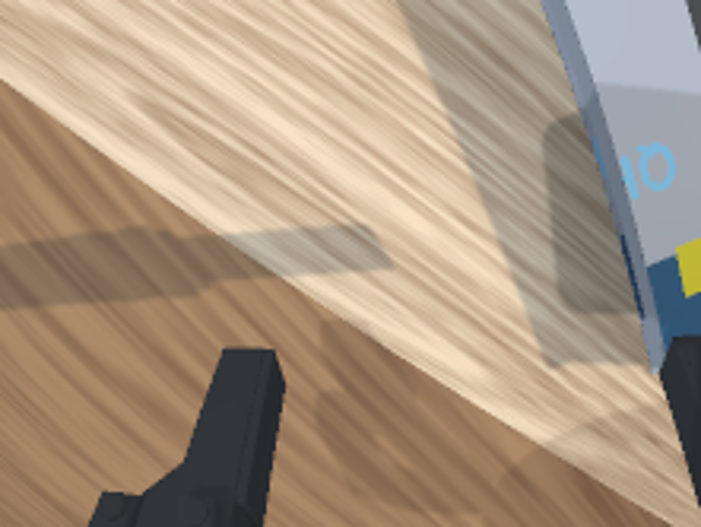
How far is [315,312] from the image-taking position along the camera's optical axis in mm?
146

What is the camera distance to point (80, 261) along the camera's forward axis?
14.4 centimetres

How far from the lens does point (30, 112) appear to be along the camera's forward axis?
0.13 meters

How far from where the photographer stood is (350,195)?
0.13 metres

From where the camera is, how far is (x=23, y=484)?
0.18 metres

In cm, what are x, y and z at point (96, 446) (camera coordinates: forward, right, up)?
(17.1, -8.4, -5.7)

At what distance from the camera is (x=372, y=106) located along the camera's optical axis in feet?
0.41

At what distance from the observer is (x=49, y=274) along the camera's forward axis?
0.15 metres

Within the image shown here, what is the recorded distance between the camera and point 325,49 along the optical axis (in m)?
0.12

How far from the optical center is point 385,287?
14.1cm
